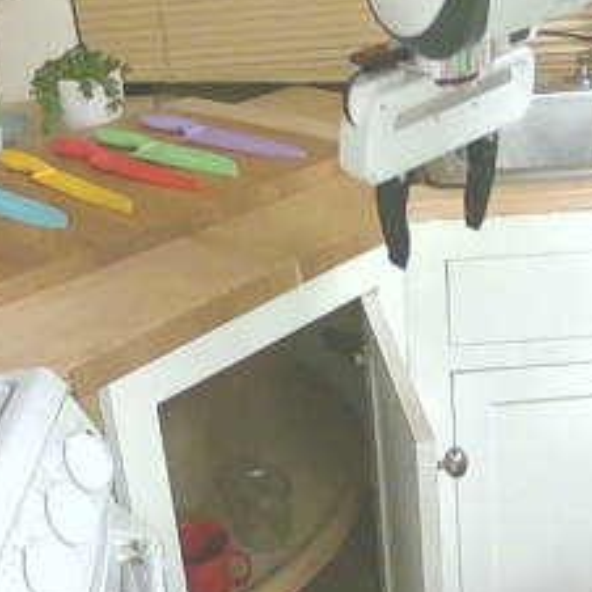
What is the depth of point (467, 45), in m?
0.676
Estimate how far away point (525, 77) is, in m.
0.900
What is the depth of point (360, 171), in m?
0.817
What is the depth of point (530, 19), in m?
0.704
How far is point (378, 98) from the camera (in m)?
0.793
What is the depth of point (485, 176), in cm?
93.0
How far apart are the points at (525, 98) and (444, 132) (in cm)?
10.1
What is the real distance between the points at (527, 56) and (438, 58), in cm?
21.9
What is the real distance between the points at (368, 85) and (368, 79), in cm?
0.4
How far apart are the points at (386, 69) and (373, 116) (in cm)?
4.0
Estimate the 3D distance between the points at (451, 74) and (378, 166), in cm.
9.2
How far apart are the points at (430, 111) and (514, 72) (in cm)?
9.9
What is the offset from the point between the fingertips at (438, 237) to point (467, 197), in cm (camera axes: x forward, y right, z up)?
1.2, 2.7, 3.6
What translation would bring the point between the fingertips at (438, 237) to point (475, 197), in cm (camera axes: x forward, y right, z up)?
0.3, 3.3, 3.5
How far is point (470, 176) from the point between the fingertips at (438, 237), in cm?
6.1
